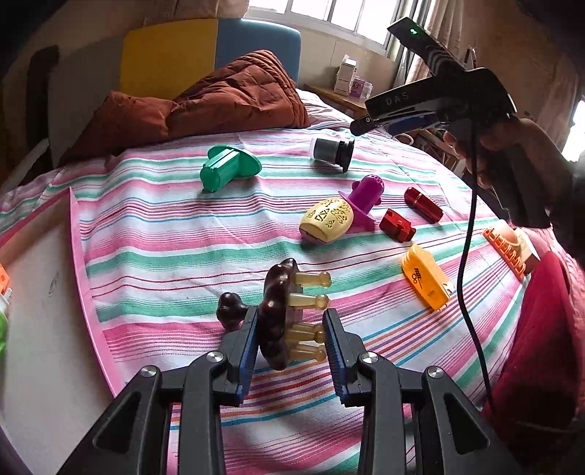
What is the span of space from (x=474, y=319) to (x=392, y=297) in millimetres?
121

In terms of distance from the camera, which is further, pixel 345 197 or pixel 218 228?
pixel 345 197

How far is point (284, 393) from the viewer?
119 mm

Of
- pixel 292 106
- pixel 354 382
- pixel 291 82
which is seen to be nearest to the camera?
pixel 354 382

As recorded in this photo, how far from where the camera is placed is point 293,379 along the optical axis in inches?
4.99

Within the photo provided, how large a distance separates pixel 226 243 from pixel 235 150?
0.129 m

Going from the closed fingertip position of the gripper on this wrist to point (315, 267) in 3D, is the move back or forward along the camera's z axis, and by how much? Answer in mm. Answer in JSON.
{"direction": "forward", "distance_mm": 65}

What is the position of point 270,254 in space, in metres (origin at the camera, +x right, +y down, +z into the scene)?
(-0.017, -0.001, 0.194)

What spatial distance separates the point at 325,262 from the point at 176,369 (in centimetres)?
15.8

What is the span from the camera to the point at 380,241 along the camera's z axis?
0.238m

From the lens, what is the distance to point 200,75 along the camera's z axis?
0.594 m

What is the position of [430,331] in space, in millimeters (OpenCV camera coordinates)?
(128, 70, 168)

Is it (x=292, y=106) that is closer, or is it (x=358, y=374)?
(x=358, y=374)

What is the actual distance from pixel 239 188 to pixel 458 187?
0.573m

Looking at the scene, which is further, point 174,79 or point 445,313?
point 174,79

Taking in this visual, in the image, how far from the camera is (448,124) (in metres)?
0.135

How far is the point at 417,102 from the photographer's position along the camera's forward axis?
0.121 m

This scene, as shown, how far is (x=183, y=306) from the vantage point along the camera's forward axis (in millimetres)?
145

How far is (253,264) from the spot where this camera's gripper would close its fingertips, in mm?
67

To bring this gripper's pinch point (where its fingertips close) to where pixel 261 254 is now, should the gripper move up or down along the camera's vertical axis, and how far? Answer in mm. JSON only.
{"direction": "up", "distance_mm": 36}

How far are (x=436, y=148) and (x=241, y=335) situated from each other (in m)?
1.993

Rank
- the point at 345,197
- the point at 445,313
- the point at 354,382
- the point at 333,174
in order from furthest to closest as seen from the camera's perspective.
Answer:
the point at 333,174, the point at 345,197, the point at 445,313, the point at 354,382

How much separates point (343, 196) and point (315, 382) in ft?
0.643

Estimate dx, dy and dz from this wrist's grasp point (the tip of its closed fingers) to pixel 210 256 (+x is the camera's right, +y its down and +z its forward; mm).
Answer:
(-66, -34, 48)

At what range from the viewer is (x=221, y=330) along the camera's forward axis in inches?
5.49

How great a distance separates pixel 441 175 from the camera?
47.9cm

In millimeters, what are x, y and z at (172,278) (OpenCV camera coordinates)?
(-92, 18, 157)
